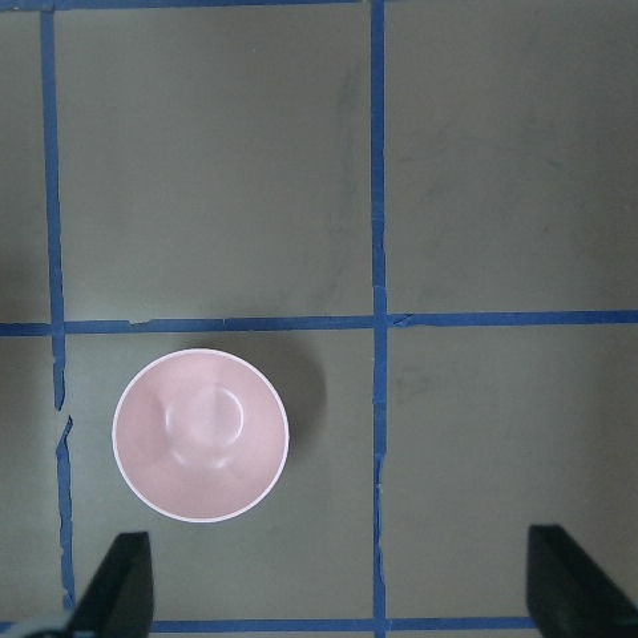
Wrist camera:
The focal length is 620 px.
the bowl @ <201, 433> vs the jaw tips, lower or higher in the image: Higher.
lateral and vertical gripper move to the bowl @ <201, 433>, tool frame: Left: 8.1 cm and down: 5.9 cm.
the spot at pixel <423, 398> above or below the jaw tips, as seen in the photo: Above.
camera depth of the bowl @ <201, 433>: 46.5 cm.
